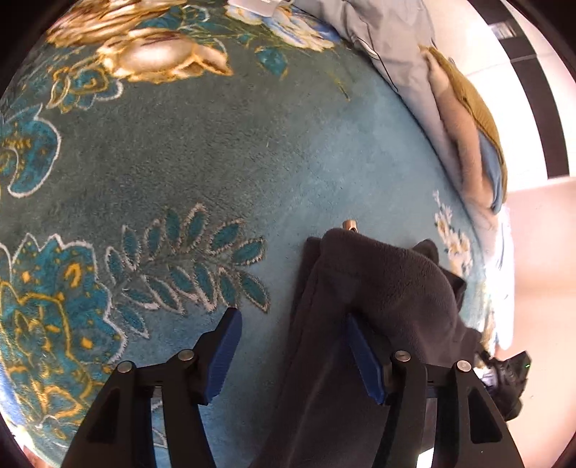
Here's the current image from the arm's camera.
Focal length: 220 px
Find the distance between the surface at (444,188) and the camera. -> Roughly 309 millimeters
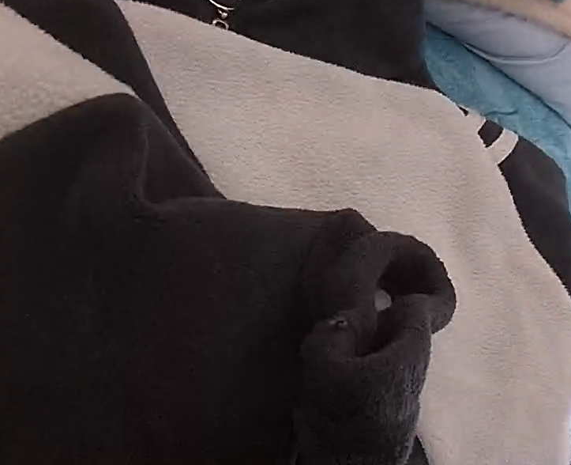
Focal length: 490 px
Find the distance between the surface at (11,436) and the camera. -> Roughly 90 millimeters
